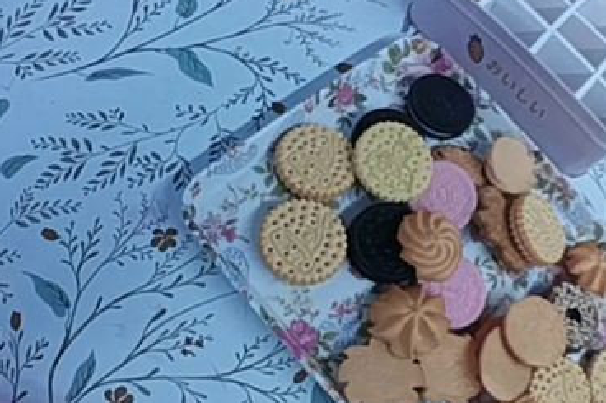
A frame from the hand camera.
Give me the depth of the floral tray. A rough figure will do.
29 cm
Check whether the width of the tan cookie at (302, 232) is under 9 cm.
Yes
Depth reading at the tan cookie at (302, 232)? A rough figure will do.
30 cm
